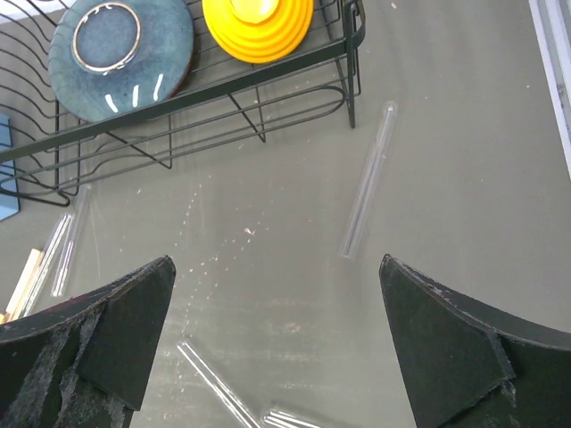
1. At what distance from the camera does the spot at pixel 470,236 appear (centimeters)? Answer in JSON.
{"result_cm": 34.3}
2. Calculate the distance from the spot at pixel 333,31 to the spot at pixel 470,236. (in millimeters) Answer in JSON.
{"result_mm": 282}
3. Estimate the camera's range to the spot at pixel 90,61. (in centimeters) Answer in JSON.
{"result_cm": 43.0}
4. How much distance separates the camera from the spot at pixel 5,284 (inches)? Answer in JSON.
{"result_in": 18.2}
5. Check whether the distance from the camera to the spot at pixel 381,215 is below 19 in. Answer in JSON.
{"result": true}
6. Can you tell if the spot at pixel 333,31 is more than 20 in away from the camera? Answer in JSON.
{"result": false}
